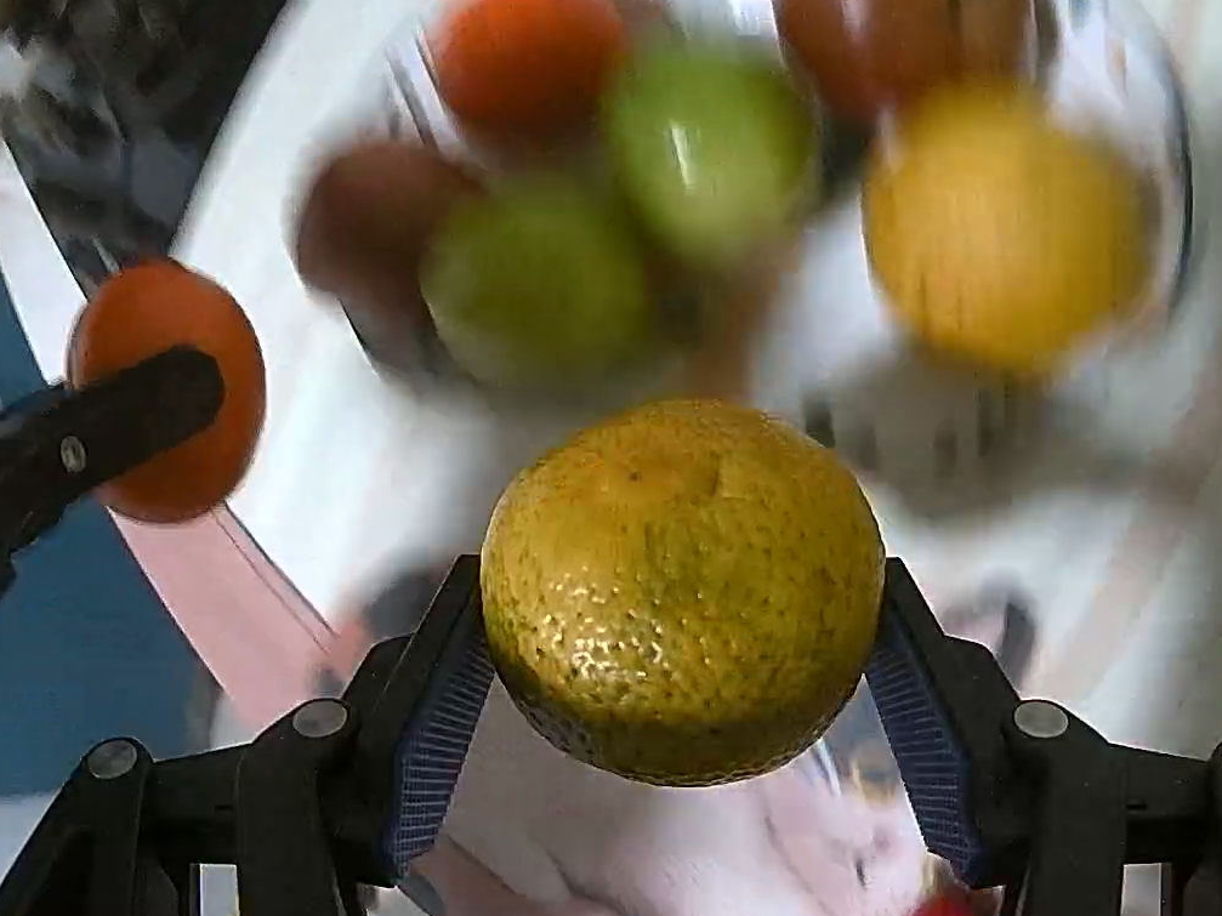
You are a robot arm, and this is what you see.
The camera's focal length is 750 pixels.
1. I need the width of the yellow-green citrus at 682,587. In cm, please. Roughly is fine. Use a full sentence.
Edge to edge, the yellow-green citrus at 682,587 spans 5 cm.
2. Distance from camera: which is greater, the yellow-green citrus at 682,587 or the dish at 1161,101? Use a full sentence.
Of the yellow-green citrus at 682,587 and the dish at 1161,101, the one sitting further away is the dish.
